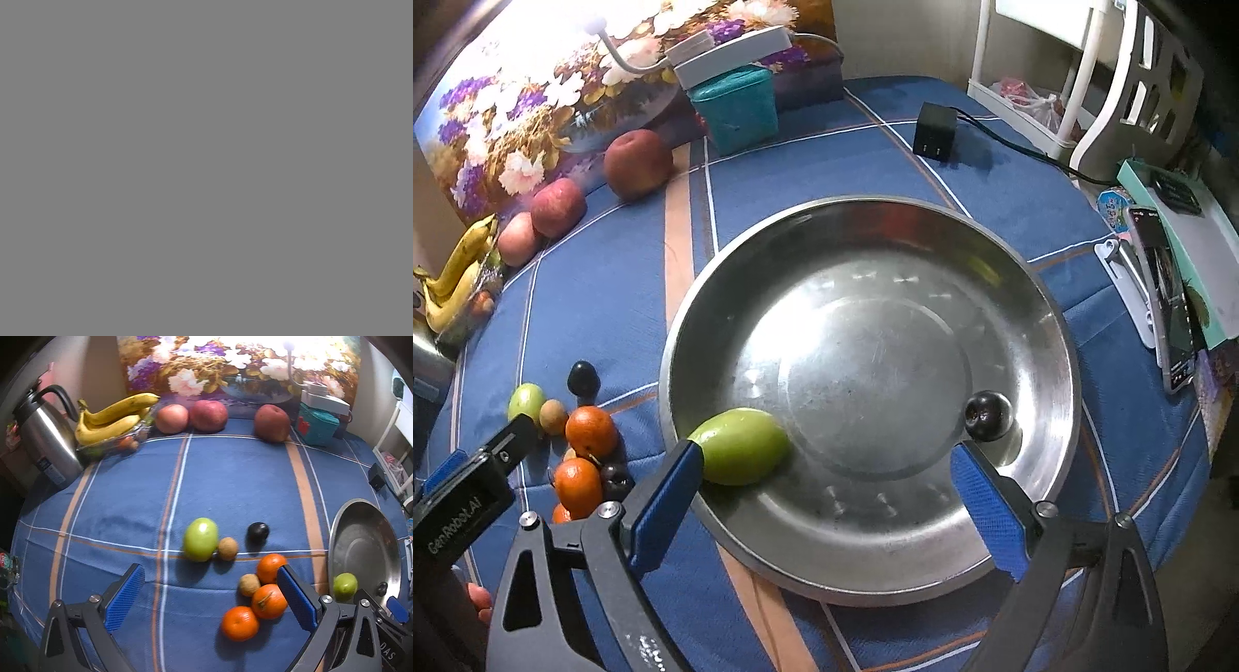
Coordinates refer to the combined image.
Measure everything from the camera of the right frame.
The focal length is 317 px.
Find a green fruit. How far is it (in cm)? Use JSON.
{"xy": [746, 445], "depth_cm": 13.4}
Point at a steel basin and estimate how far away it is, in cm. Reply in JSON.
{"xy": [930, 243], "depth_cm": 19.4}
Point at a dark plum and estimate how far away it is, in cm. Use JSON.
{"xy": [988, 414], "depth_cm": 14.6}
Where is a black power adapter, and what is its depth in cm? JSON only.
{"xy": [935, 135], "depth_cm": 22.7}
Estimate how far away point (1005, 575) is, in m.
0.128
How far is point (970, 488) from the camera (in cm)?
9.2
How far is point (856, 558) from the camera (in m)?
0.135
